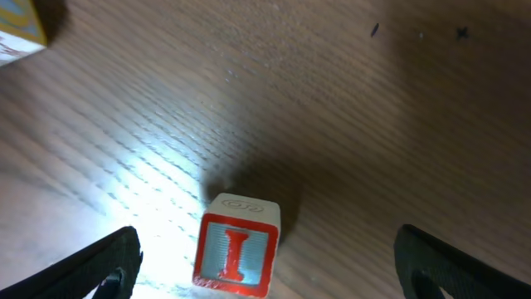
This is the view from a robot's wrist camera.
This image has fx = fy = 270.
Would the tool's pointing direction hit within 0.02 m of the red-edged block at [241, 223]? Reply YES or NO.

YES

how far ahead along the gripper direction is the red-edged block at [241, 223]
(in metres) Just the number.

0.008

